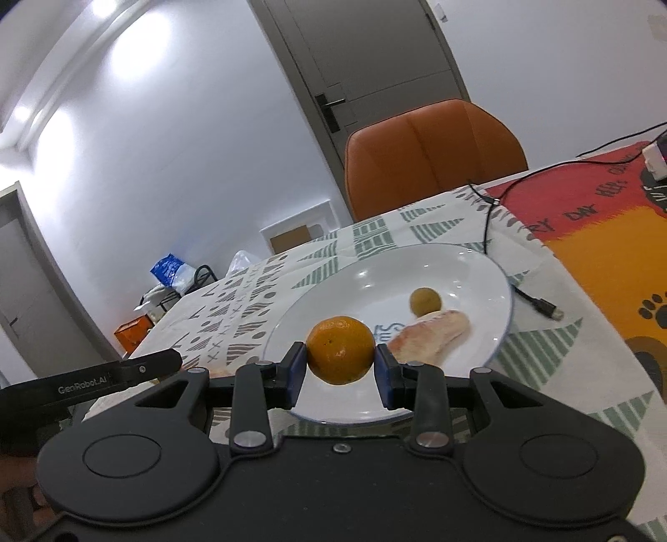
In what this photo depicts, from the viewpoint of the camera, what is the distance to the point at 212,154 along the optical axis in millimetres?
1634

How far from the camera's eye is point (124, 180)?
1.693 meters

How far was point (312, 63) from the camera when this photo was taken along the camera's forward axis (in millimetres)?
1382

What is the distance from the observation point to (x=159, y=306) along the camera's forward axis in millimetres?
1941

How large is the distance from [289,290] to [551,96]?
1.059m

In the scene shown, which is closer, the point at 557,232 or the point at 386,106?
the point at 557,232

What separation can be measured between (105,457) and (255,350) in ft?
0.994

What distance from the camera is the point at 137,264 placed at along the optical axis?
1.980 metres

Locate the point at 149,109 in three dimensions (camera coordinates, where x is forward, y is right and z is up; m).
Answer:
(1.478, -1.214, 1.045)

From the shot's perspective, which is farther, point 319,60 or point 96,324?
point 96,324

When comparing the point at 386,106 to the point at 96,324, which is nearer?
the point at 386,106

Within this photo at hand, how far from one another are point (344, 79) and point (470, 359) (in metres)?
1.649

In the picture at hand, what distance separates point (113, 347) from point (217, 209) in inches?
68.51

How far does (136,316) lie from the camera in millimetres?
2181

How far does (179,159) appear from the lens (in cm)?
164.3

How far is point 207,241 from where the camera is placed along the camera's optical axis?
74.26 inches

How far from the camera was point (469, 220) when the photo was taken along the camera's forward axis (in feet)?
1.281

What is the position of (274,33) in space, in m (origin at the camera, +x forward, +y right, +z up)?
(1.295, -0.367, 1.319)

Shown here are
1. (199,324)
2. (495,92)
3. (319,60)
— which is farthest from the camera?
(319,60)

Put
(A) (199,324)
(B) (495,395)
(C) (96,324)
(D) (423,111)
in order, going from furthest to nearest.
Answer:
(C) (96,324)
(D) (423,111)
(A) (199,324)
(B) (495,395)

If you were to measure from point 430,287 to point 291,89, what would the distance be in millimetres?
1592

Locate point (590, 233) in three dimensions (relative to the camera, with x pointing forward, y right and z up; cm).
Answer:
(26.0, 27.3, 4.6)

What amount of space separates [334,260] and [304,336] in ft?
0.616
